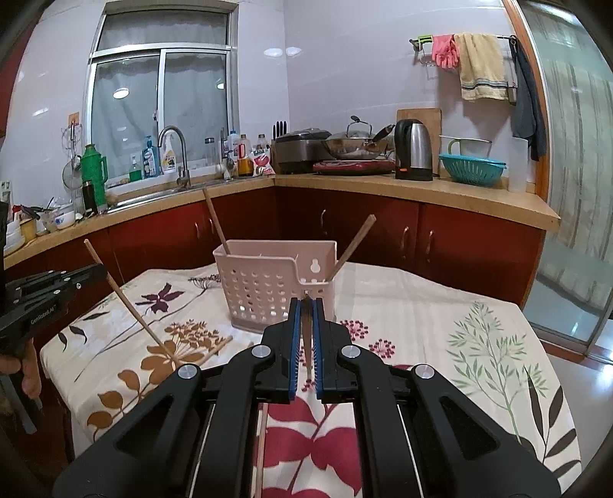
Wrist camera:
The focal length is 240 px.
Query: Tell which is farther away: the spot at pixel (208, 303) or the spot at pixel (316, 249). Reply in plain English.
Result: Looks like the spot at pixel (208, 303).
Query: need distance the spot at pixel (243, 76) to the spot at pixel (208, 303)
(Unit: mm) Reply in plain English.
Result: Just about 1642mm.
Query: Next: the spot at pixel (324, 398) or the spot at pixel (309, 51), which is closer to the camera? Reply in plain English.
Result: Going with the spot at pixel (324, 398).
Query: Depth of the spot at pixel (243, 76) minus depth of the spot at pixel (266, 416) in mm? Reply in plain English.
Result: 1119mm behind.
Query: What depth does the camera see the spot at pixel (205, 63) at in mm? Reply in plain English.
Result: Estimated at 1287mm.
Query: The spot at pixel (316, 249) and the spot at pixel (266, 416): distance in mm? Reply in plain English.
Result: I get 254mm.
